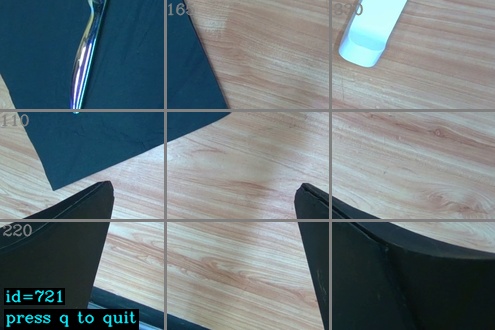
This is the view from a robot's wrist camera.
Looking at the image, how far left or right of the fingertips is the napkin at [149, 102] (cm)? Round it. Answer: Left 5 cm.
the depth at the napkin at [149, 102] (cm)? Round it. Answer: ~29 cm.
